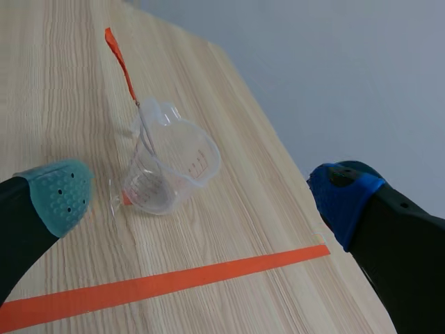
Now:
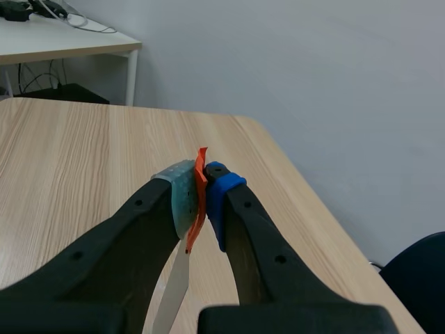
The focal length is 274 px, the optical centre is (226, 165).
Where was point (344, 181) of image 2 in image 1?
[279, 126]
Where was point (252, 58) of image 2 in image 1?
out of view
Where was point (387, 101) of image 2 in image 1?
[329, 62]
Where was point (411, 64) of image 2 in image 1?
[354, 35]
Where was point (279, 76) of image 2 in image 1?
[248, 15]
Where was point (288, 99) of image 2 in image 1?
[250, 40]
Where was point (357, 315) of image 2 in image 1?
on the gripper
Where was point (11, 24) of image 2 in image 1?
out of view
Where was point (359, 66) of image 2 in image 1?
[316, 25]
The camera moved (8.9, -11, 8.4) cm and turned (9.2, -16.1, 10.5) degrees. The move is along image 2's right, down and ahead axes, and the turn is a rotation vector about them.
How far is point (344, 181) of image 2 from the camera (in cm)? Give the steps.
Same point in image 1: (279, 126)
Lens distortion: small
With the camera's turn undone = (279, 126) rotated by (-9.2, 16.1, -10.5) degrees = (359, 151)
Disparity in y = 151 - 181 = -30 px
Pixels from centre = 151 - 165 = -14 px
Depth = (focal length · move down - pixels from centre · move ahead) / disparity = (274 · (-11) - (-14) · 8.4) / (-30) = (-3014 - (-117.6)) / (-30) = -2896.4 / (-30) = 96.5 cm
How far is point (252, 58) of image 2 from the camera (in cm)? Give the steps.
Same point in image 1: out of view, so can't triangulate
Depth ≈ 91.5 cm
